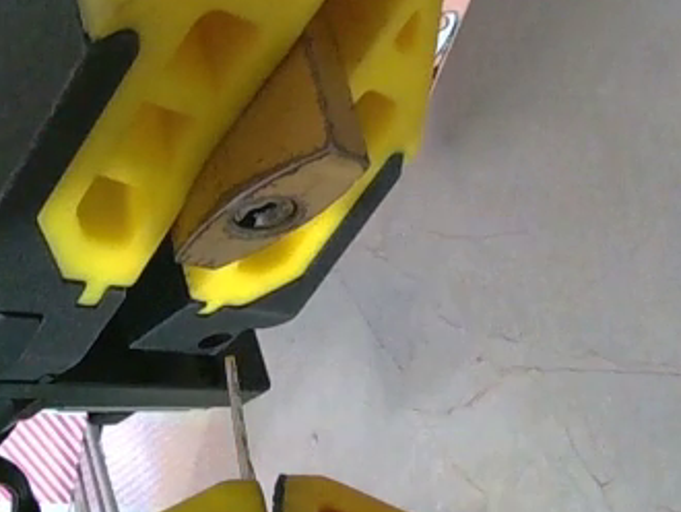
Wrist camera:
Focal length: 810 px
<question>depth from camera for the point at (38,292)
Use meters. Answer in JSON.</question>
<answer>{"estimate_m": 0.098}</answer>
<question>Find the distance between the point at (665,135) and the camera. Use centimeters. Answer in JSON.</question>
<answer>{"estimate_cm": 16.8}</answer>
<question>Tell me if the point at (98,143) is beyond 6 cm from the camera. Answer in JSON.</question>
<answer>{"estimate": true}</answer>
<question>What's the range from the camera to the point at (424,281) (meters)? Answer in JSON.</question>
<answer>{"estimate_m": 0.242}</answer>
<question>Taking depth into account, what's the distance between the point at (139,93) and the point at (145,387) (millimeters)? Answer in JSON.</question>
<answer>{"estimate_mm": 60}</answer>
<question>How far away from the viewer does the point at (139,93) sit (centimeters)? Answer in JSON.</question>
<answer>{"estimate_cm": 8.7}</answer>
